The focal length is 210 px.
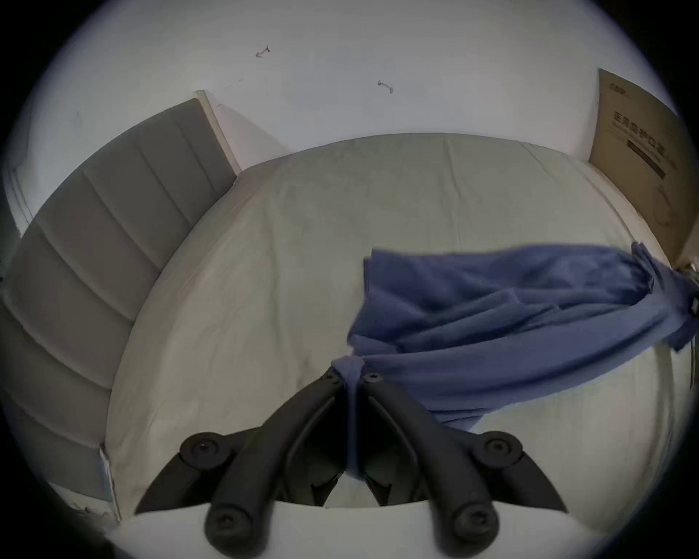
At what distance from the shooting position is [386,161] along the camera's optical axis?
403 mm

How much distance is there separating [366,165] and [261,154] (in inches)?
18.92

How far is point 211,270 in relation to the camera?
30.0 cm

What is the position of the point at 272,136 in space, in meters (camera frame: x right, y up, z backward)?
(-0.271, 0.505, -0.577)

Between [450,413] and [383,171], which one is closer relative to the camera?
[450,413]

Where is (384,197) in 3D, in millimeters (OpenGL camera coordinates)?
(56, 132, -311)

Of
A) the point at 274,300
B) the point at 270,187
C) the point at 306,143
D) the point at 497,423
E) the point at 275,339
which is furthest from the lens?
the point at 306,143

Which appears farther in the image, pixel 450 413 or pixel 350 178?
pixel 350 178

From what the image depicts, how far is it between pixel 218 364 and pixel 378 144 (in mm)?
607

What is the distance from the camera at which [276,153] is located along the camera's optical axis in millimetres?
632

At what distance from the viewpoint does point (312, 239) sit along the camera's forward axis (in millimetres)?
283

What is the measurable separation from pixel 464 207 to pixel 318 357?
28.0 centimetres

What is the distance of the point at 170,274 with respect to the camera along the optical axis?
340 mm

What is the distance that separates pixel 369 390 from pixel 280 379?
124 mm

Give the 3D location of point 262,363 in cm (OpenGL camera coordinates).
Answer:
(-8.7, -8.3, -18.5)

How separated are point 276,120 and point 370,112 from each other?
0.312 meters

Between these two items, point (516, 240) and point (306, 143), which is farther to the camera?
point (306, 143)

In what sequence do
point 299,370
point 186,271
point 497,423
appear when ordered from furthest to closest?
1. point 186,271
2. point 299,370
3. point 497,423

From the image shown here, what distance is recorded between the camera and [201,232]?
1.353ft

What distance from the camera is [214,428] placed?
14.7 cm

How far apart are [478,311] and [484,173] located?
0.323 m

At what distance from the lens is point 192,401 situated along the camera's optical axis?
0.167 metres

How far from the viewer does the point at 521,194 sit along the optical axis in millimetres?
263
